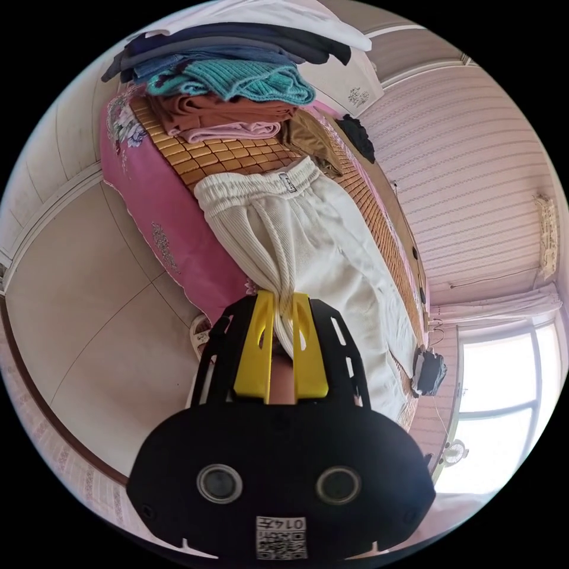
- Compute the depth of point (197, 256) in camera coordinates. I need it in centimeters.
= 22.9
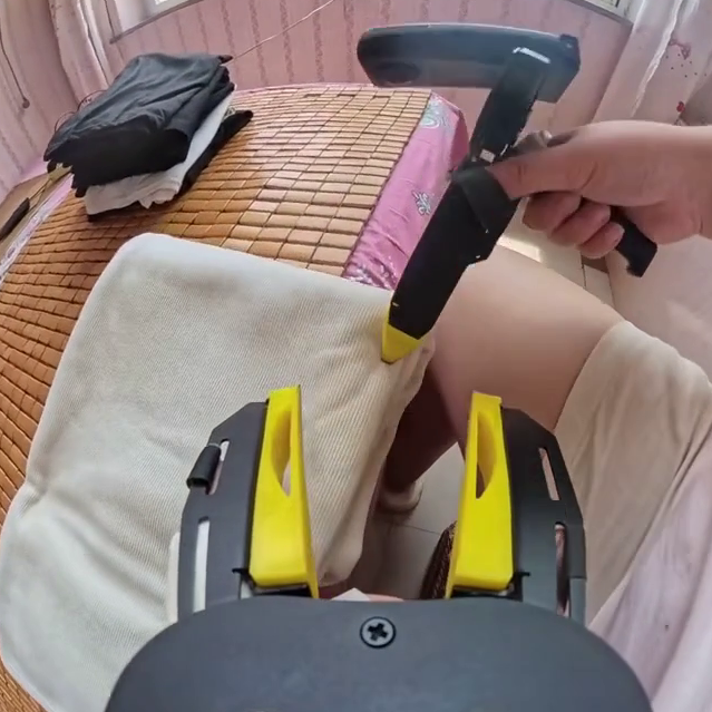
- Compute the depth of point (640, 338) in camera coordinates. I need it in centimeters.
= 17.0
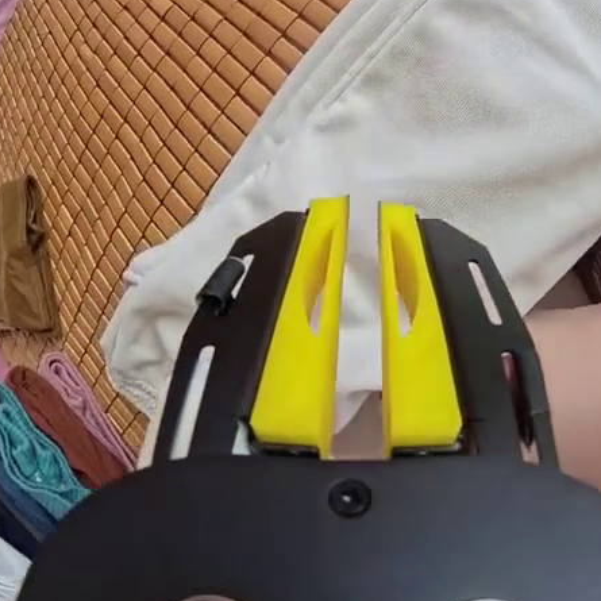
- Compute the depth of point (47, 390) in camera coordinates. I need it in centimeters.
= 54.8
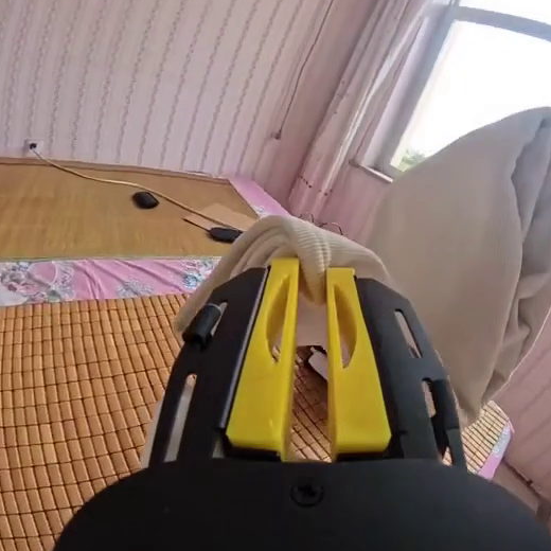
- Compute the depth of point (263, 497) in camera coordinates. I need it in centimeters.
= 4.8
